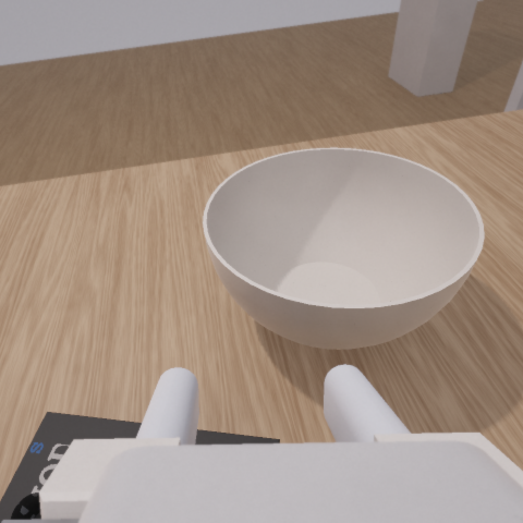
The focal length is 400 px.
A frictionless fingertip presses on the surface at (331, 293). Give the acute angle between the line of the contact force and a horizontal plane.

90 deg

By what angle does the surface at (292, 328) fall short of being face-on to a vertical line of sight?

75 deg

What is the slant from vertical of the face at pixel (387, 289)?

46 deg

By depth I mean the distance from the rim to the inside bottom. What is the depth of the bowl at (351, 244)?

7 cm

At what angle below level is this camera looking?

42 deg

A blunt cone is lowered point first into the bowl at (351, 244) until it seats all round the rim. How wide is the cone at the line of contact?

14 cm

